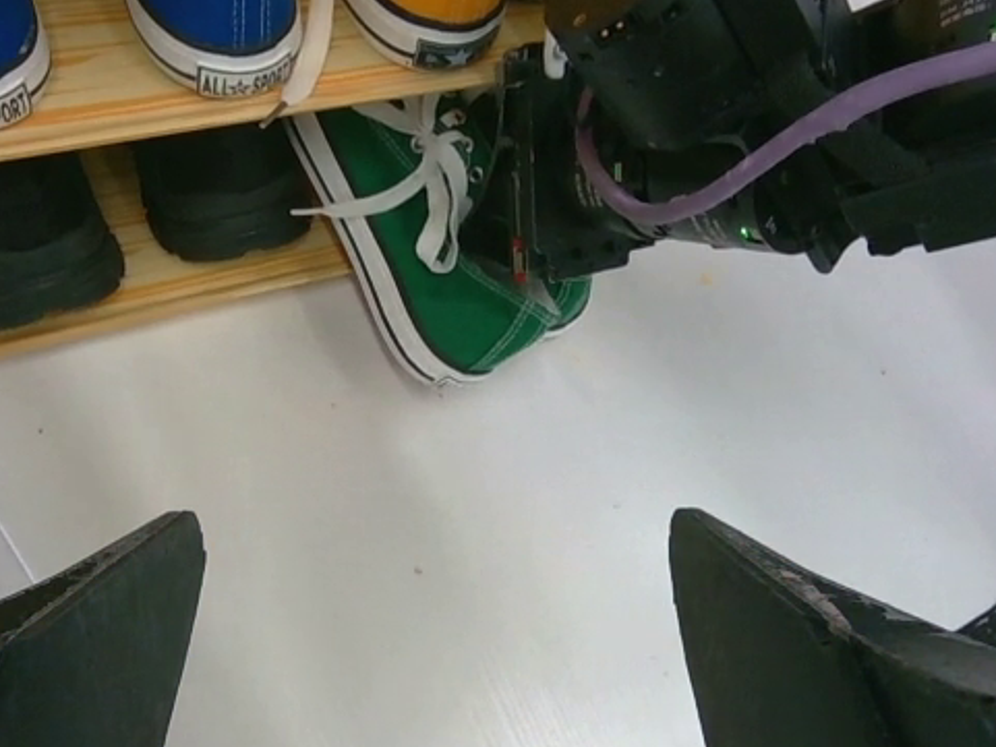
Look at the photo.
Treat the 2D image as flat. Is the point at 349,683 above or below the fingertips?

below

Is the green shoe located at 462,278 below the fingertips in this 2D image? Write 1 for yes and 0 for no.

0

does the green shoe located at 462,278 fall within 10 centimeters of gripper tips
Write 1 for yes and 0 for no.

0

